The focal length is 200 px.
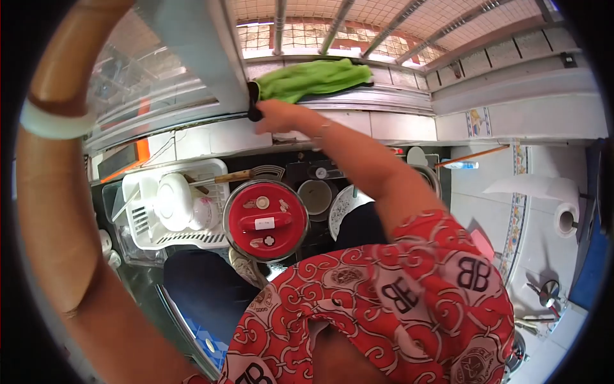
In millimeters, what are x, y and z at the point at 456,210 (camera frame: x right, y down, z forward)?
(747, 121, 826)

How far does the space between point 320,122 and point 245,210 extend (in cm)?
23.2

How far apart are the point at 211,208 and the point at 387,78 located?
0.669 meters

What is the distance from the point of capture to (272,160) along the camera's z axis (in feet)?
4.719

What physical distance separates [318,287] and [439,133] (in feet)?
1.788

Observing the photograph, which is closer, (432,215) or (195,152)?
(432,215)

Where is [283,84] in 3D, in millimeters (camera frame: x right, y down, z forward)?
(-68, -229, 390)

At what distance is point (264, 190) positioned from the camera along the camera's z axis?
398mm

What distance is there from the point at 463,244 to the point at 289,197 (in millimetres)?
329

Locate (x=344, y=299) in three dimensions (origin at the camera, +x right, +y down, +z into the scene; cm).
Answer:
(3.9, 14.1, 21.7)

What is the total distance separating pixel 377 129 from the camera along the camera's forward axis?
0.472m

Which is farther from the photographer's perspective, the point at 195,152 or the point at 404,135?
the point at 404,135

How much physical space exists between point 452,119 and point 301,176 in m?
0.540

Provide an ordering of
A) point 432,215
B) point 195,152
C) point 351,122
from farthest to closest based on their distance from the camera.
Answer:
1. point 351,122
2. point 195,152
3. point 432,215

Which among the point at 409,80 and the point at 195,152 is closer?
the point at 195,152

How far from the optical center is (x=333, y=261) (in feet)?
1.080

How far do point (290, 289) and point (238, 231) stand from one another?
0.181m

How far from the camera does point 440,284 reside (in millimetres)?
138

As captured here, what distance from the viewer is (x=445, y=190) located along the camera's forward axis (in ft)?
2.743

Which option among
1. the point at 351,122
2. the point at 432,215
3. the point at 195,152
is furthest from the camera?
the point at 351,122

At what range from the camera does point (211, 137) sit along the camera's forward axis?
0.392 metres

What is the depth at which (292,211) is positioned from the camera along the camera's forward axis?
1.347 ft

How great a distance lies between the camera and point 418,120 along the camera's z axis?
0.494m
